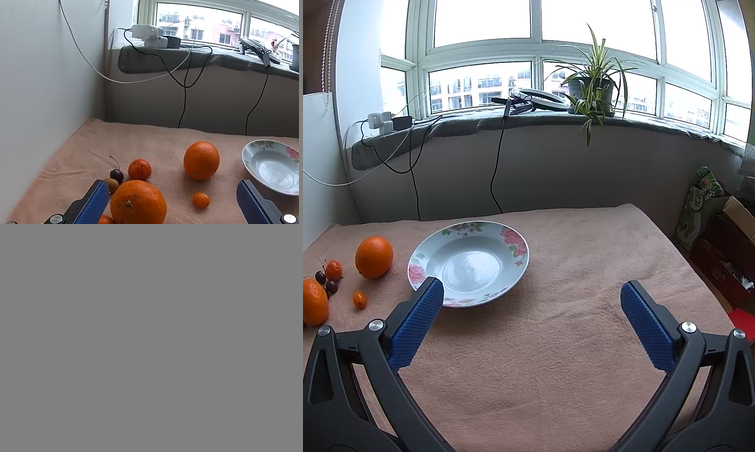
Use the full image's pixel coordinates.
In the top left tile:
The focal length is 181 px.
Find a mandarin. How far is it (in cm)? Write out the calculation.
Pixel: (139, 170)
Endpoints: (127, 168), (151, 170)
Span in pixels = √((151 - 127)² + (170 - 168)²) = 24 px
True span ≈ 4.1 cm
Distance = focal length × true span / span in pixels = 181 × 4.1 / 24 = 30.9 cm
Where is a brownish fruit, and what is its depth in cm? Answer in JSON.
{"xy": [112, 184], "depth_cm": 27.1}
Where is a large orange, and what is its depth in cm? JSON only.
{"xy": [138, 207], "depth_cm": 19.7}
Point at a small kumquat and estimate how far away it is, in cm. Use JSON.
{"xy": [201, 200], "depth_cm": 25.9}
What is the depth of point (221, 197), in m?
0.284
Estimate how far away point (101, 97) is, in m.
0.561
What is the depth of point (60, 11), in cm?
24.5
